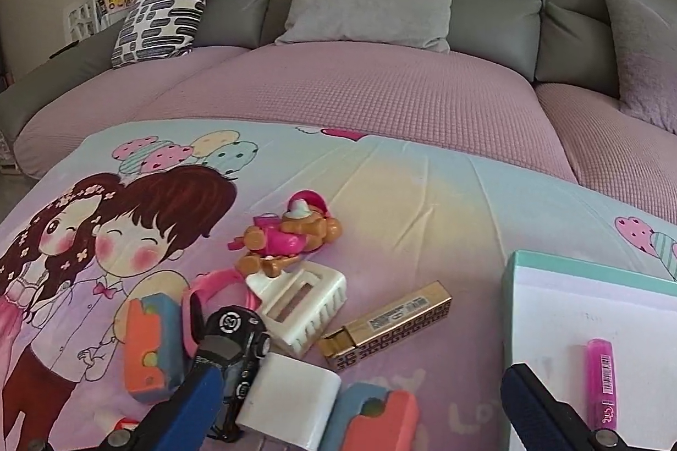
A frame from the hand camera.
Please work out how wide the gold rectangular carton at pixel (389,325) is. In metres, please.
0.021 metres
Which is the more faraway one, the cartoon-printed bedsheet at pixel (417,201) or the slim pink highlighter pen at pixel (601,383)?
the cartoon-printed bedsheet
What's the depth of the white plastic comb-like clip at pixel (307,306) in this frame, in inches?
7.1 inches
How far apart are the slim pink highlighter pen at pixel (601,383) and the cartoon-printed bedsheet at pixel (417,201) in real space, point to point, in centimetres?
19.7 centimetres
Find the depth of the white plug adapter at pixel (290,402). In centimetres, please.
15.1 centimetres
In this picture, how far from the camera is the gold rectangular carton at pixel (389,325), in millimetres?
185 millimetres
